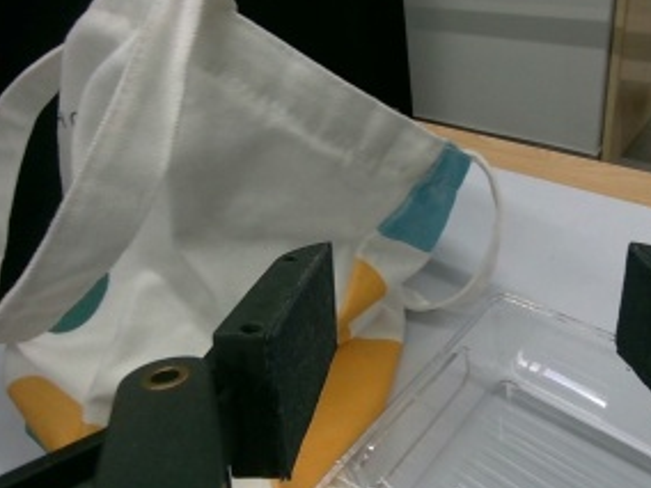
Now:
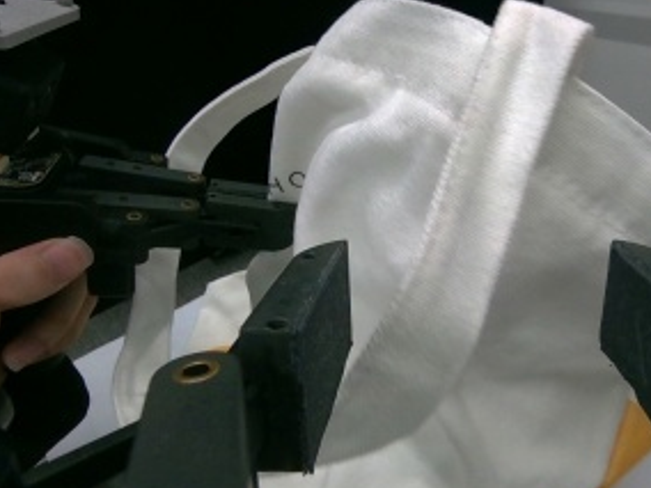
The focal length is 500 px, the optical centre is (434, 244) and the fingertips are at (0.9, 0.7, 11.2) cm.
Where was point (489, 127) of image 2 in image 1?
[163, 42]
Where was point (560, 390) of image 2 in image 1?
[297, 245]
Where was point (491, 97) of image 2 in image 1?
[162, 22]
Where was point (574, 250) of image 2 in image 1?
[253, 130]
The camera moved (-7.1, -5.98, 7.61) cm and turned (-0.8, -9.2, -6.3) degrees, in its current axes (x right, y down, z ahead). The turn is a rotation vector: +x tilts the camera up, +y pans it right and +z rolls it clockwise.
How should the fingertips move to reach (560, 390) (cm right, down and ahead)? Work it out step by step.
Match in image 1: (297, 245)
Lens distortion: small
With the camera's turn undone = (297, 245) rotated by (0.8, 9.2, 6.3) degrees = (381, 228)
Shift in x = 381 - 560 = -179 px
Pixels from centre = 381 - 434 = -53 px
Depth = (focal length * move right - pixels from centre * move ahead) / shift = (500 * (-7.1) - (-53) * 7.61) / (-179) = (-3550 - (-403.33)) / (-179) = -3146.67 / (-179) = 17.6 cm
Right of the camera = (x - centre x) * depth / focal length = (560 - 434) * 17.6 / 500 = 4.4 cm
Down from the camera = (y - centre y) * depth / focal length = (390 - 244) * 17.6 / 500 = 5.1 cm
Offset = (right, down, depth) - fingertips = (4.4, 5.1, 17.6) - (0.9, 0.7, 11.2) = (3.5, 4.4, 6.4) cm
Between the fingers? no
